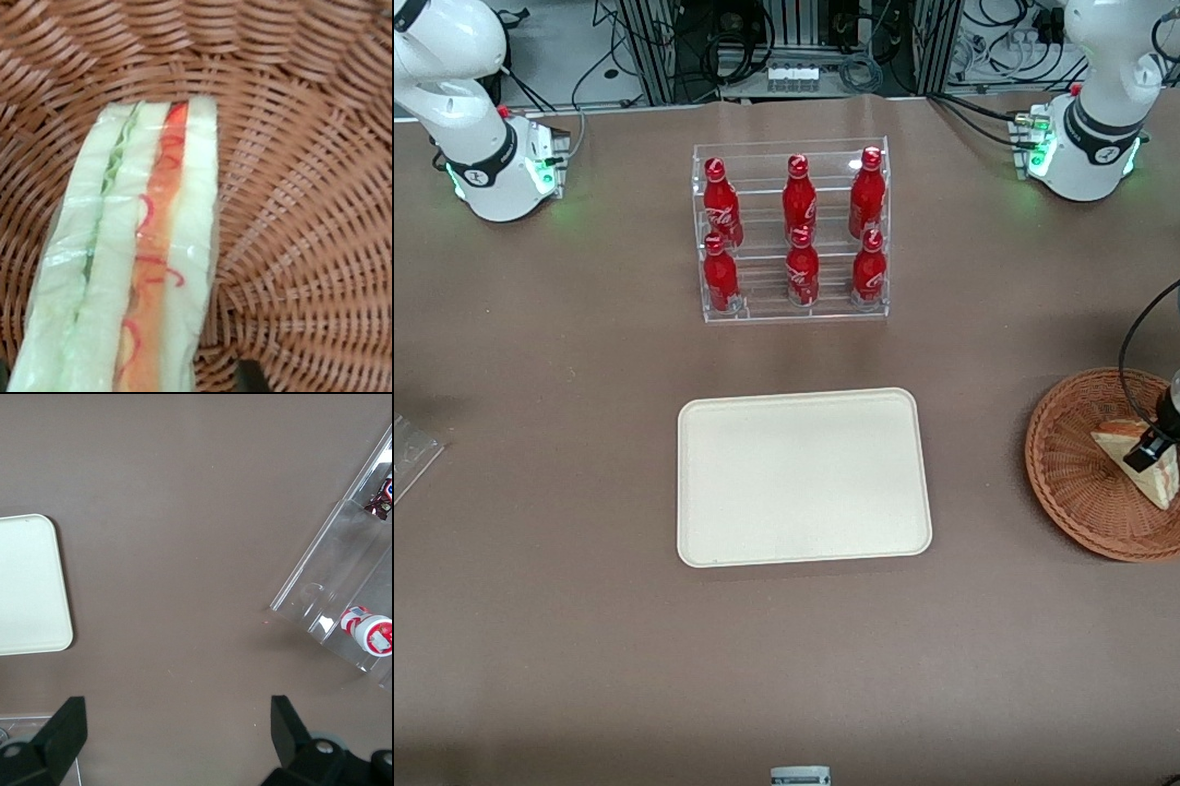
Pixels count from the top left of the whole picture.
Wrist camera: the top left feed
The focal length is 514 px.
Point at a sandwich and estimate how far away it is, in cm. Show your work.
Location: (120, 328)
Edge pixels: (28, 305), (204, 318)
Apparent span = √((204 − 28)² + (318 − 305)²) = 176 px
Physical span ≈ 5.0 cm
Distance = focal length × physical span ÷ apparent span = 514 × 5.0 ÷ 176 = 14.6 cm
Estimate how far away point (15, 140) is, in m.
0.220
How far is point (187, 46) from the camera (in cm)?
21.1
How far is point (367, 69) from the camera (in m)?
0.193
